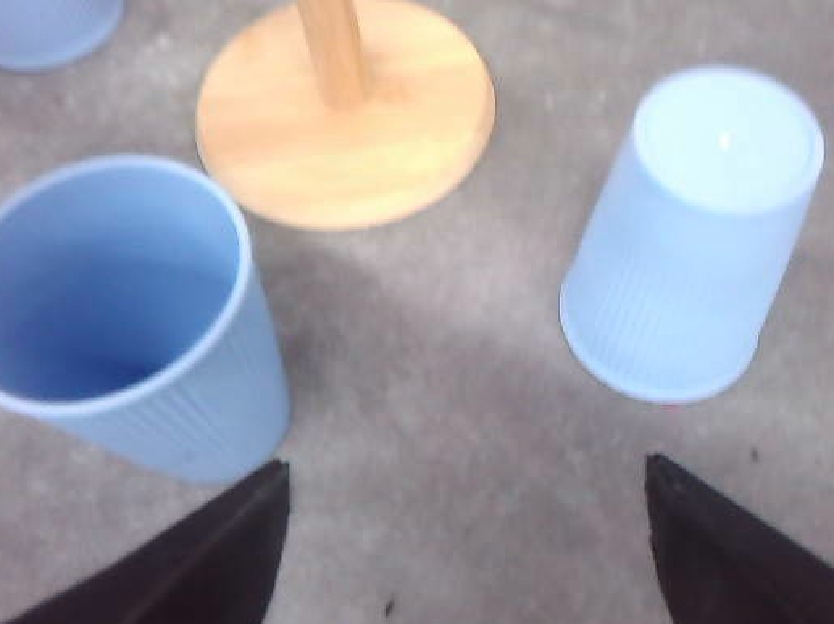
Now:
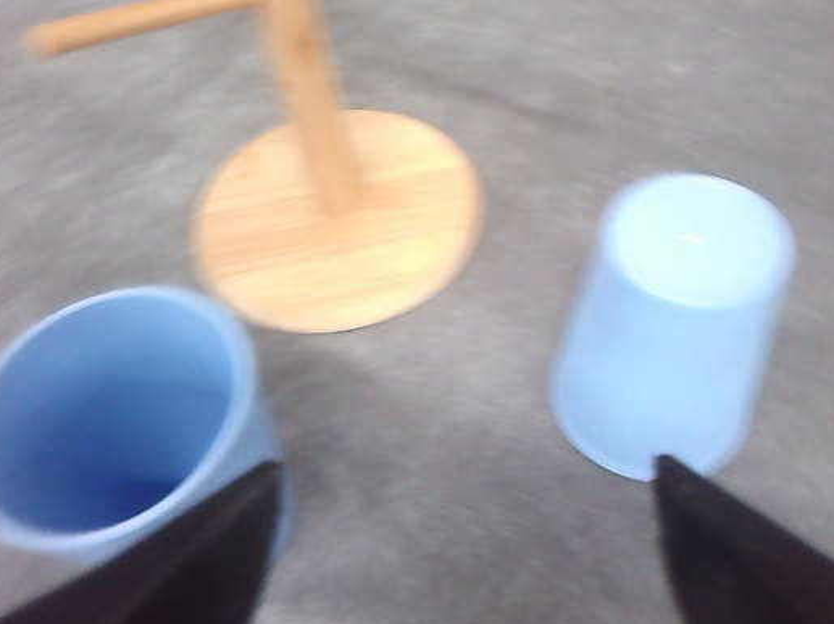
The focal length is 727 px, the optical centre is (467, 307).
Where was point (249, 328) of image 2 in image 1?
[248, 219]
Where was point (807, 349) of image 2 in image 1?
[822, 273]
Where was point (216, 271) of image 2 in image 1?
[215, 159]
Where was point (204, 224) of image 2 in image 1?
[200, 110]
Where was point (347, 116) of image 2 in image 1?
[356, 0]
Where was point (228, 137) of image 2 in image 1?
[227, 19]
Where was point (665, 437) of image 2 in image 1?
[675, 358]
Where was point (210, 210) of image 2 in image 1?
[207, 95]
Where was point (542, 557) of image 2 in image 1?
[540, 465]
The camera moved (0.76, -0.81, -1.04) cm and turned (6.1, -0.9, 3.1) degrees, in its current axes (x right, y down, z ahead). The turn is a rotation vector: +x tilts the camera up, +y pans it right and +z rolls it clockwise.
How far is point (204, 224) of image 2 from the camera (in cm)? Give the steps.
In image 1: (200, 110)
Lens distortion: small
Without the rotation = (200, 110) rotated by (-6.1, 0.9, -3.1) degrees = (211, 206)
Disparity in y = 206 - 224 = -18 px
Pixels from centre = 206 - 307 = -101 px
Depth = (focal length × move down - pixels from centre × move ahead) / disparity = (727 × (-0.81) - (-101) × (-1.04)) / (-18) = (-588.87 - 105.04) / (-18) = -693.91 / (-18) = 38.6 cm
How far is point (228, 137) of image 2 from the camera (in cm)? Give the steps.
In image 1: (227, 19)
Lens distortion: small
Without the rotation = (227, 19) rotated by (-6.1, 0.9, -3.1) degrees = (235, 119)
Disparity in y = 119 - 137 = -18 px
Pixels from centre = 119 - 307 = -188 px
Depth = (focal length × move down - pixels from centre × move ahead) / disparity = (727 × (-0.81) - (-188) × (-1.04)) / (-18) = (-588.87 - 195.52) / (-18) = -784.39 / (-18) = 43.6 cm
